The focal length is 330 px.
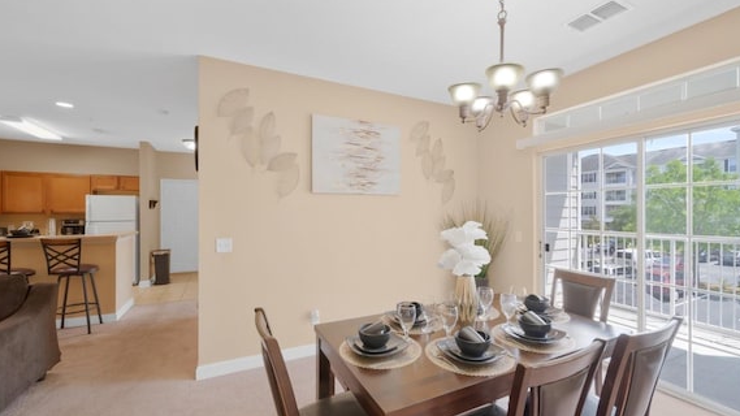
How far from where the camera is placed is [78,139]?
6099mm

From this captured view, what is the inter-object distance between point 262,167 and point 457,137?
94.2 inches

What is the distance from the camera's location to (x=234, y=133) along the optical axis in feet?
9.73

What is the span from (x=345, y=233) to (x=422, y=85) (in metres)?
1.74

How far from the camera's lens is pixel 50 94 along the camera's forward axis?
12.7 feet

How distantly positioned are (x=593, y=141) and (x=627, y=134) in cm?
28

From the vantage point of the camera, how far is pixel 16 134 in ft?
18.9

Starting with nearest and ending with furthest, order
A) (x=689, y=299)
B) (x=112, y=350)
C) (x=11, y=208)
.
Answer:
(x=689, y=299) < (x=112, y=350) < (x=11, y=208)

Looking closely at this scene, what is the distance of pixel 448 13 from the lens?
2.25 metres

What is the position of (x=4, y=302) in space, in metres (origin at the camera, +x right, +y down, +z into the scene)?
(-2.83, 0.73, 2.64)

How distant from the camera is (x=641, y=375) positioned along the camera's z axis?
4.26 ft

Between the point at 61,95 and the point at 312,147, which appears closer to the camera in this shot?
the point at 312,147

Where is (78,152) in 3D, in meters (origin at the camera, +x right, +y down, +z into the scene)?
(-5.58, -1.05, 6.55)

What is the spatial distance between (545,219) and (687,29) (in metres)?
1.87

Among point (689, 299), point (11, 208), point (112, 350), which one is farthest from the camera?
point (11, 208)

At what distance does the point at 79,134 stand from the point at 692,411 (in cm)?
835

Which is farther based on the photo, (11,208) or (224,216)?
(11,208)

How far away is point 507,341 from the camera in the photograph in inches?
62.9

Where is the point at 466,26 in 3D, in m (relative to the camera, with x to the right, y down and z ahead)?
(0.70, -1.31, 2.40)

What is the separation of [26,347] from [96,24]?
7.92 feet

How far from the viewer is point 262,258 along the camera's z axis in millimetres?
3077

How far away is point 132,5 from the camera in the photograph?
7.33 ft
